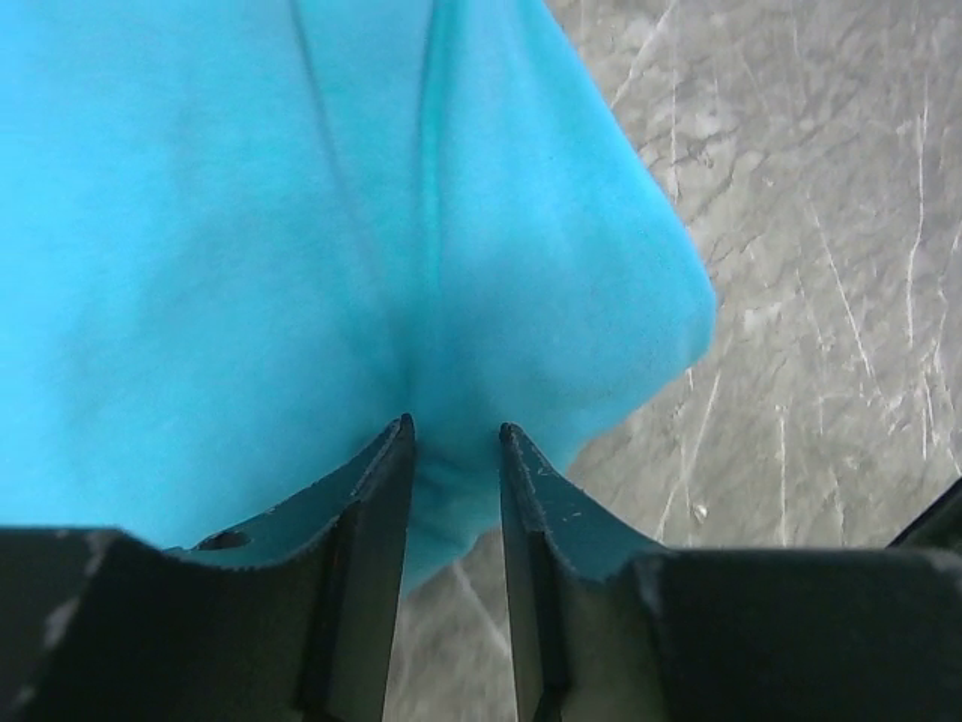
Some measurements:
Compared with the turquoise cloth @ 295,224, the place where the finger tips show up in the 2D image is lower.
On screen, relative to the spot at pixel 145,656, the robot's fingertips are higher.
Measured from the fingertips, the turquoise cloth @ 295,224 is 7 centimetres away.
